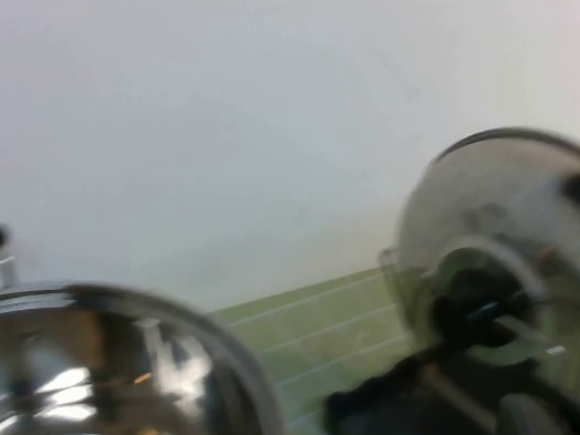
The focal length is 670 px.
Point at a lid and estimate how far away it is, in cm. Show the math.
Location: (519, 220)
Opposite edges: (520, 130), (520, 359)
Size in pixels = 359 - 130 = 229 px
Physical size ≈ 14.5 cm
Depth = focal length × physical size / size in pixels = 670 × 14.5 / 229 = 42.4 cm
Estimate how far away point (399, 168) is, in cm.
63.9
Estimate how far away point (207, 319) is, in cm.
41.9
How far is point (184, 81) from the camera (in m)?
0.489
